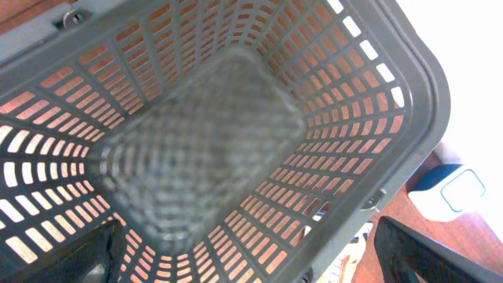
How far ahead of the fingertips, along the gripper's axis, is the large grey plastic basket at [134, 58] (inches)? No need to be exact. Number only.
9
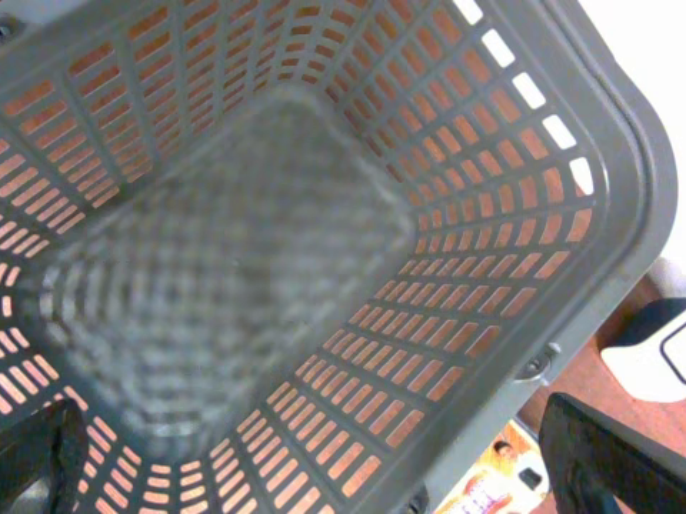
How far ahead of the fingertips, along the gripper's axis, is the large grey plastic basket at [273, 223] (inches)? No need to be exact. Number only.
14
